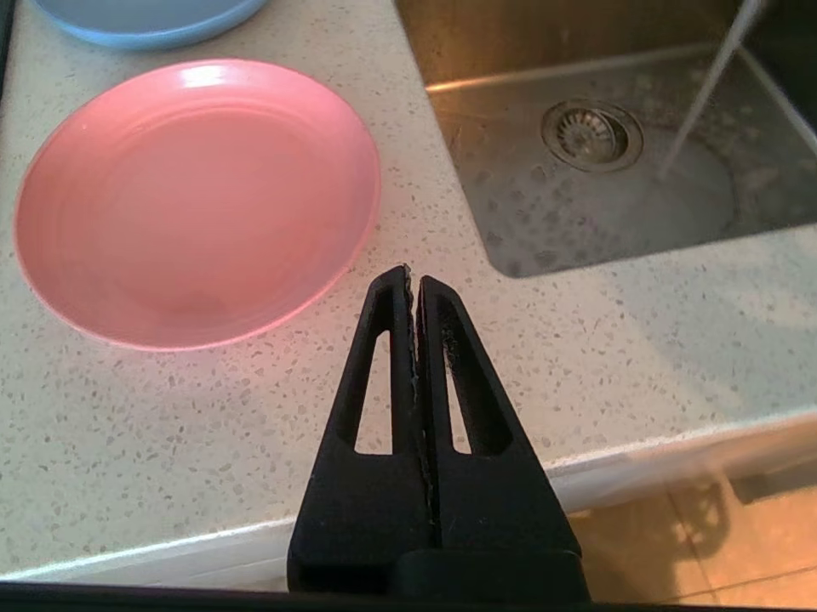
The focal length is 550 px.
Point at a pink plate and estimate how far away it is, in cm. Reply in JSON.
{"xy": [195, 200], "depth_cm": 34.7}
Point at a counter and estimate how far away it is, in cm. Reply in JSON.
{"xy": [148, 443], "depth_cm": 27.4}
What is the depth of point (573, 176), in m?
0.585
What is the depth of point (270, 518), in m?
0.256
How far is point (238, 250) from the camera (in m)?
0.327
